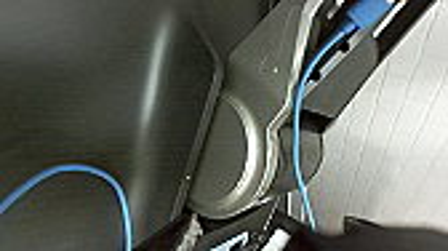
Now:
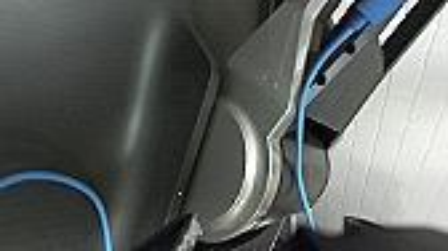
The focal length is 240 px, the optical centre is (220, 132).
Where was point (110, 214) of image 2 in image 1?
[129, 197]
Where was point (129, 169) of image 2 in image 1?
[143, 157]
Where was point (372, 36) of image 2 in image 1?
[366, 33]
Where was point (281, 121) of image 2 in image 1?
[279, 114]
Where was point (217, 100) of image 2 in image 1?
[221, 94]
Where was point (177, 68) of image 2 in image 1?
[183, 63]
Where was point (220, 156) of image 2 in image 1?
[224, 144]
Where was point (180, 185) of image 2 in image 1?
[189, 168]
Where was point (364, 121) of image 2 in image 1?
[362, 100]
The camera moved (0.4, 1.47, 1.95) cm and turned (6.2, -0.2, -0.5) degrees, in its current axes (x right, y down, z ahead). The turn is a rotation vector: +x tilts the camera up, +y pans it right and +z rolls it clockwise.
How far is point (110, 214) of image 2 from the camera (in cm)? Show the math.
Same point in image 1: (129, 197)
Lens distortion: small
Without the rotation = (129, 197) rotated by (-6.2, 0.2, 0.5) degrees = (126, 225)
Disparity in x = 126 − 110 = 16 px
Pixels from centre = 126 − 220 = -94 px
Depth = (focal length × move right − pixels from centre × move ahead) ÷ disparity = (240 × 0.4 − (-94) × 1.95) ÷ 16 = (96 − (-183.3)) ÷ 16 = 279.3 ÷ 16 = 17.5 cm
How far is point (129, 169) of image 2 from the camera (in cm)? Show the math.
Same point in image 1: (143, 157)
Lens distortion: small
Without the rotation = (143, 157) rotated by (-6.2, 0.2, 0.5) degrees = (142, 183)
Disparity in y = 183 − 169 = 14 px
Pixels from centre = 183 − 132 = 51 px
Depth = (focal length × move down − pixels from centre × move ahead) ÷ disparity = (240 × 1.47 − 51 × 1.95) ÷ 14 = (352.8 − 99.45) ÷ 14 = 253.35 ÷ 14 = 18.1 cm
